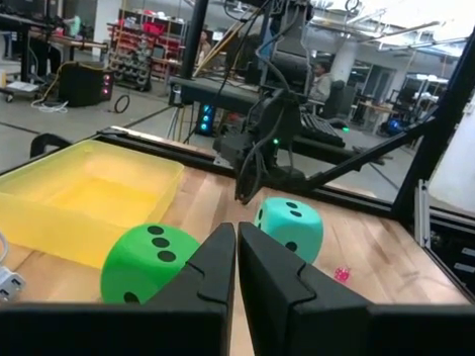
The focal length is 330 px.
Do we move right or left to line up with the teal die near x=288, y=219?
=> right
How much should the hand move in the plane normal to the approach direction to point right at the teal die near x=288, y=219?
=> right 3.7 inches, down 5.5 inches
